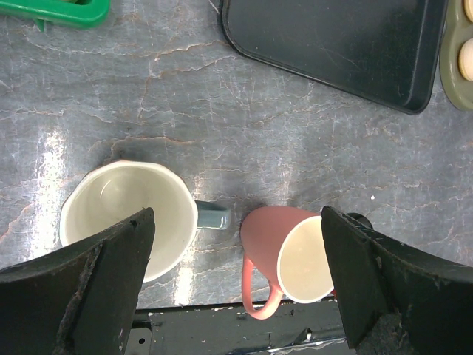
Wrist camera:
<question>How far does the tray at (372, 49) sit to either side of the jaws, in inches?</question>
<answer>7.4 to the right</answer>
<question>From the fingertips, how far forward (along the gripper axis) is the green basket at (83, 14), in inches? Digits only.</question>
<answer>5.5</answer>
<question>Which way should I jog the tool to line it up with the pink mug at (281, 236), left or right?</question>
<answer>right</answer>
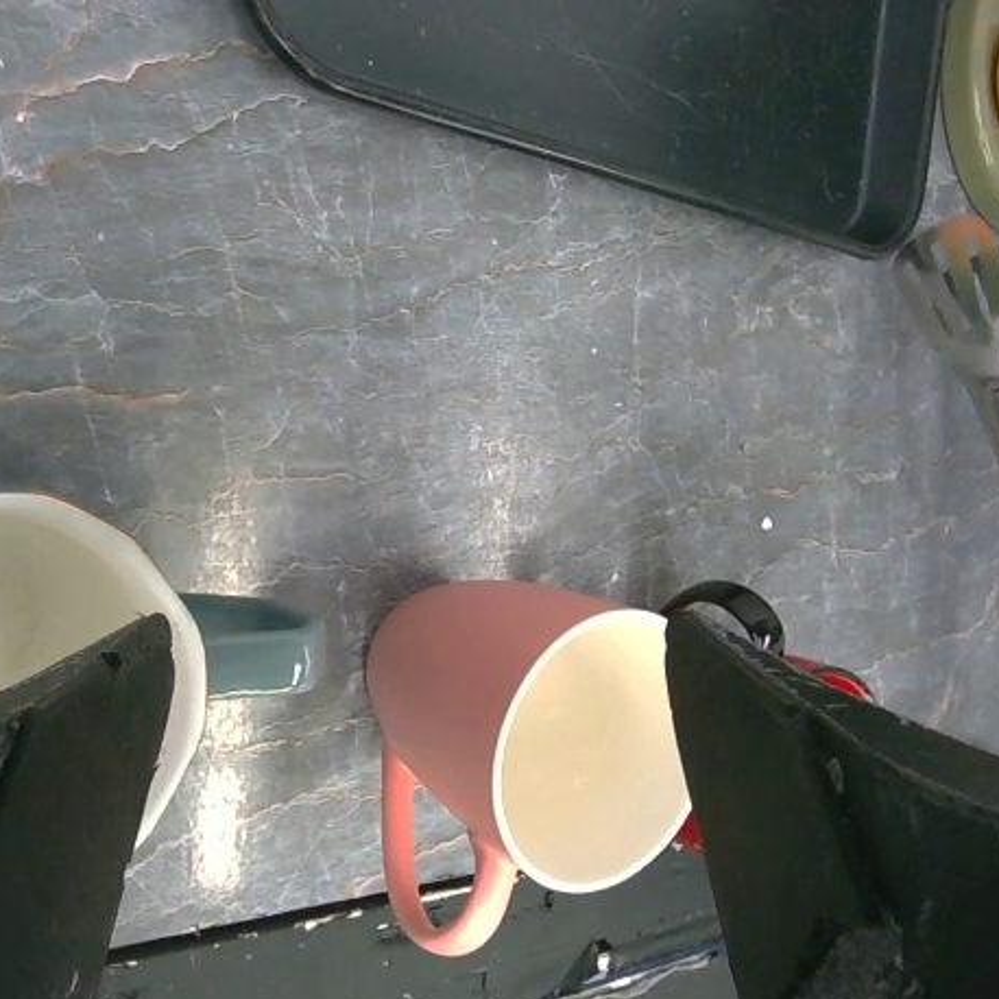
<question>How far does the tray at (779, 114) sit to either side of the jaws, in inches?</question>
<answer>6.5 to the right</answer>
<question>From the fingertips, how far forward (along the gripper axis) is the tray at (779, 114), in inches? Digits only.</question>
<answer>12.4</answer>
<question>Which way should I jog the tool to line it up with the pink mug at (518, 692), left or right?</question>
<answer>right</answer>
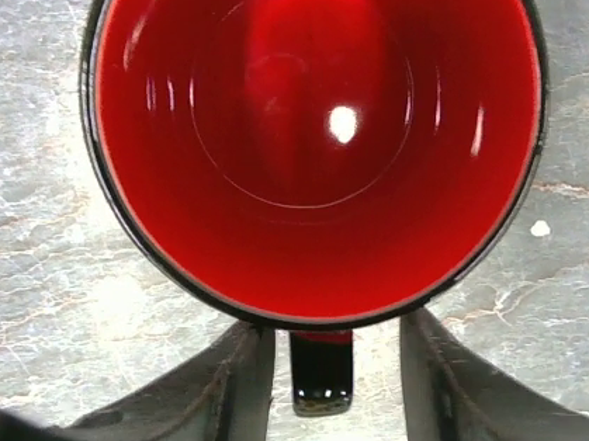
<question>How far does the red mug sit to either side of the jaws, in inches?</question>
<answer>0.3 to the left</answer>
<question>From the fingertips, how far forward (along the gripper axis) is the red mug, in inches? Digits only.</question>
<answer>2.9</answer>
